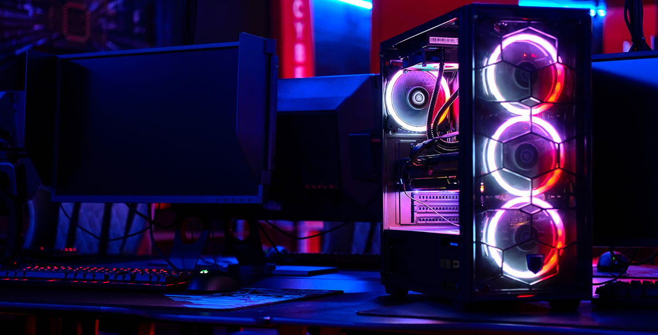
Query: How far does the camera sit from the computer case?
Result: I'd say 151 cm.
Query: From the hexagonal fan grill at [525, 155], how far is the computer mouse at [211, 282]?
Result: They're about 58 cm apart.
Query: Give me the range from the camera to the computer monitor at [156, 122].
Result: The computer monitor at [156, 122] sits about 212 cm away.
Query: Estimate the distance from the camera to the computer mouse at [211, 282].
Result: Its depth is about 175 cm.
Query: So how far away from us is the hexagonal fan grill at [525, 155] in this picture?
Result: 153 cm or so.
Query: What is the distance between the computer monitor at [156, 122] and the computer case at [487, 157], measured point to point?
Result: roughly 85 cm
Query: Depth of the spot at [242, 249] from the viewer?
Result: The camera is 219 cm from the spot at [242, 249].
